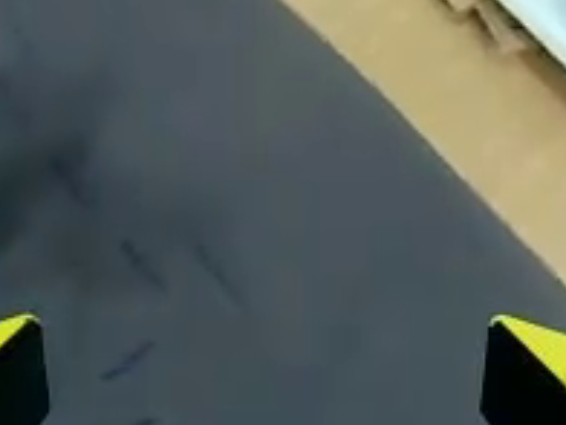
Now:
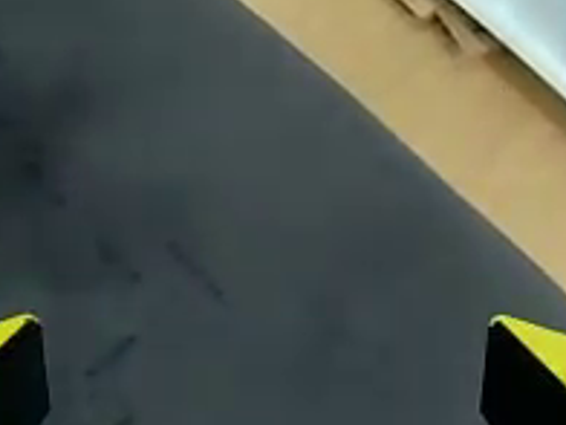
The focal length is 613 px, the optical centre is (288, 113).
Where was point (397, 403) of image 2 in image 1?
[411, 418]
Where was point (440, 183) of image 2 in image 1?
[470, 196]
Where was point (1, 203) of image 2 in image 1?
[26, 198]
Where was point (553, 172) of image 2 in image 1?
out of view
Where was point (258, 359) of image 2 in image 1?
[276, 368]
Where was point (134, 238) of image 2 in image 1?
[159, 240]
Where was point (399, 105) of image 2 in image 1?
[433, 99]
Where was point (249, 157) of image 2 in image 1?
[280, 161]
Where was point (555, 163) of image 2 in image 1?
out of view
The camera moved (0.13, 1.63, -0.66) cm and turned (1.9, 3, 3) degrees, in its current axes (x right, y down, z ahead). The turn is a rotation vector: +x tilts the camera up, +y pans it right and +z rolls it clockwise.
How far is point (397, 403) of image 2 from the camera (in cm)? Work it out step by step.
In image 1: (411, 418)
Lens distortion: too large to triangulate
Depth by eye ≈ 33.6 cm
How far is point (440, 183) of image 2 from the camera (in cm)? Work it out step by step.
In image 1: (470, 196)
Lens distortion: too large to triangulate
Depth by eye ≈ 43.8 cm
